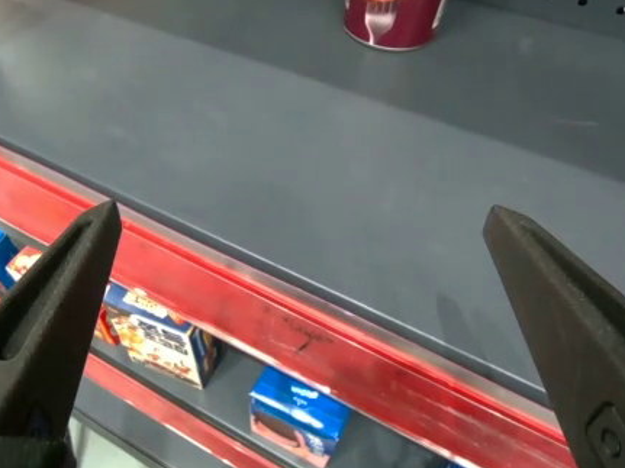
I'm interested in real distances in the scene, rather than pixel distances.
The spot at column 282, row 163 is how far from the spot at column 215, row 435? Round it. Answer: My estimate is 0.41 m.
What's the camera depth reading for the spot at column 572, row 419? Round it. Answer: 0.09 m or so.
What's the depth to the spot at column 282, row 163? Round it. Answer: 0.29 m from the camera.
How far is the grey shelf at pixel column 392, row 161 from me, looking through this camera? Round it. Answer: 0.30 m or so.
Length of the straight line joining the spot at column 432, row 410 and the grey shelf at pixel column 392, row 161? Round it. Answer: I get 0.15 m.
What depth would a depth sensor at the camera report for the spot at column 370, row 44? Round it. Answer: Roughly 0.36 m from the viewpoint.
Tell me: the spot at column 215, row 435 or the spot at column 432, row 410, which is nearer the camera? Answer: That would be the spot at column 432, row 410.
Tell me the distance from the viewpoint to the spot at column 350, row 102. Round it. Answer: The camera is 0.32 m from the spot at column 350, row 102.
